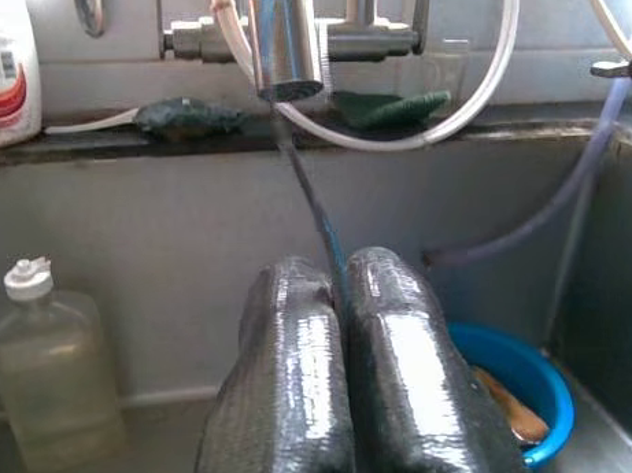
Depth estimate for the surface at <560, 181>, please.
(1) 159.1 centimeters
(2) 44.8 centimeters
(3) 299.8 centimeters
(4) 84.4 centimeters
2
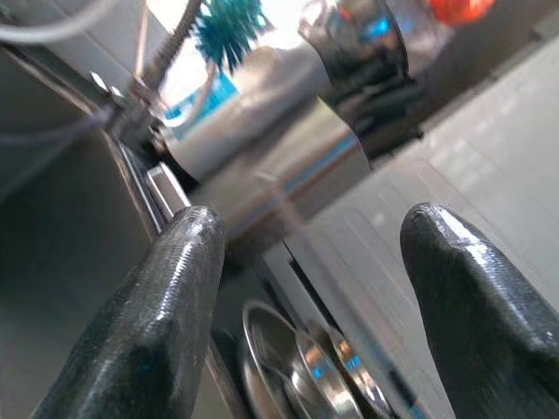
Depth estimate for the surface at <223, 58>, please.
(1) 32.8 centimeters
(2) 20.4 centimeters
1
